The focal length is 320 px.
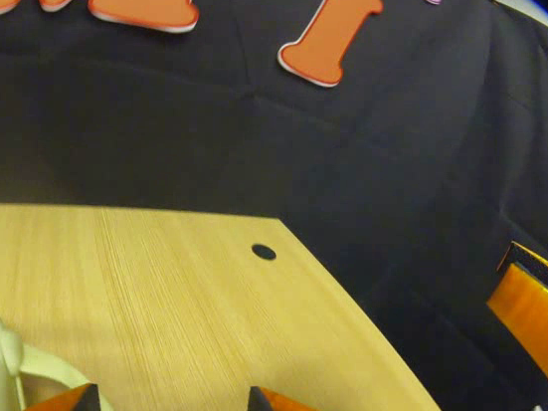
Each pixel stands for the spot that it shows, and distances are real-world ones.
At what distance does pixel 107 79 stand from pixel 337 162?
1.532ft

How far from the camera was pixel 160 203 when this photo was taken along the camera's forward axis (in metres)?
0.612

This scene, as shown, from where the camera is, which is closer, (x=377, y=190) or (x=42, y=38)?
(x=42, y=38)

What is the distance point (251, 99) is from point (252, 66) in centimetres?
7.1

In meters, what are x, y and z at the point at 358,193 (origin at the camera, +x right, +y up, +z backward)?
(0.194, 0.035, -0.705)

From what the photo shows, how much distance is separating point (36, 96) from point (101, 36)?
5.67 inches

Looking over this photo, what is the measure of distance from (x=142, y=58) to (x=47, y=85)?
151mm

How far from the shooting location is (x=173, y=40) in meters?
0.406

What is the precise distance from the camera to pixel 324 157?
2.143ft

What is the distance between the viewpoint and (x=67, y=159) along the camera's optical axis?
45.3cm

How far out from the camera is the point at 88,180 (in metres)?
0.501

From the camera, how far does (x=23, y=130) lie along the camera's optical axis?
1.224ft

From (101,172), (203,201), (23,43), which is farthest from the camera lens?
(203,201)

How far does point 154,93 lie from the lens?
1.504 feet

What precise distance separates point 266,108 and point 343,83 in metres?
0.159

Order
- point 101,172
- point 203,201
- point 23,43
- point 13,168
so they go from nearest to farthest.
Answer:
point 23,43, point 13,168, point 101,172, point 203,201

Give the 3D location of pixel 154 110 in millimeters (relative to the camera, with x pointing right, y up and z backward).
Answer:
(-185, 186, -480)

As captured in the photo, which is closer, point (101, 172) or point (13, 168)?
point (13, 168)

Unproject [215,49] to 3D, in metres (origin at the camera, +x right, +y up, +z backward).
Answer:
(-0.072, 0.289, -0.450)

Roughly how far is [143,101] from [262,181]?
12.28 inches

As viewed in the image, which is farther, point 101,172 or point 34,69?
point 101,172

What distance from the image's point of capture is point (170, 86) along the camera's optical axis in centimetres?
46.3

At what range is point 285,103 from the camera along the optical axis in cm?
56.8
